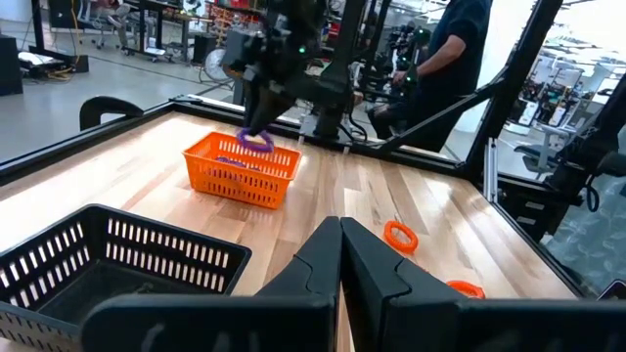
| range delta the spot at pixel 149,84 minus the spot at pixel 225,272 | 3.557 metres |
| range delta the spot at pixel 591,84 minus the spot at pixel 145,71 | -1.378 metres |
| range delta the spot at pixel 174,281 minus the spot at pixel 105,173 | -0.149 metres |
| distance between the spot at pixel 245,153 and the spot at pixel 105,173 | 0.201 metres |
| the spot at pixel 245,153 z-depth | 0.523 metres |
